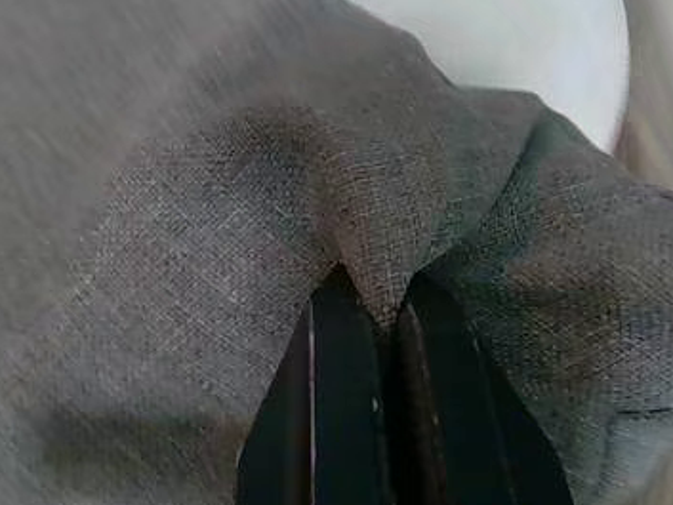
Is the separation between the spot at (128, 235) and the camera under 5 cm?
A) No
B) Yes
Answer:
A)
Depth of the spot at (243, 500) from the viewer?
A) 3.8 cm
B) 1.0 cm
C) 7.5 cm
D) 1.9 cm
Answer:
C)
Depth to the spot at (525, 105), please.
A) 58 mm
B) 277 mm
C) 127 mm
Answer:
C)
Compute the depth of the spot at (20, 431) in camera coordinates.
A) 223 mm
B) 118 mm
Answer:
B)
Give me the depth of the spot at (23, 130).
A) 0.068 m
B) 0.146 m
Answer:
B)
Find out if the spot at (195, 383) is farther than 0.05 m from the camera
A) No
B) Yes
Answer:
B)
